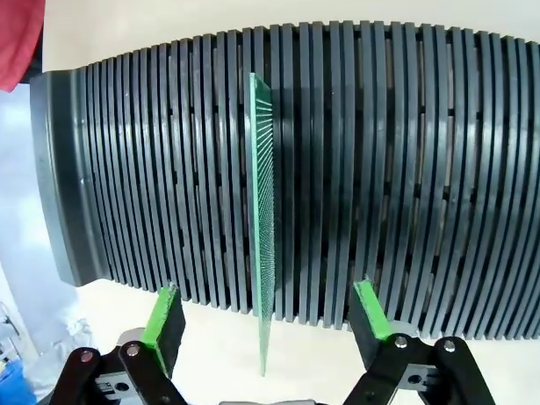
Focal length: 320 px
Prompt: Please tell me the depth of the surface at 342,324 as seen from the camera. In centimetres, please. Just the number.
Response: 18.6

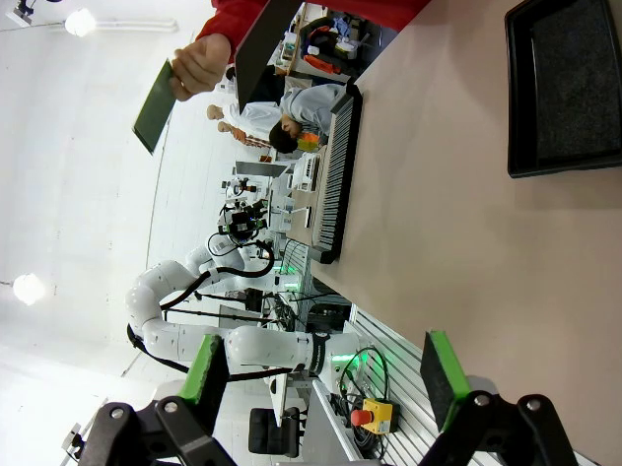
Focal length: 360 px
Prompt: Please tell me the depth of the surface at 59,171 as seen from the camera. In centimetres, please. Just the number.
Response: 437.4

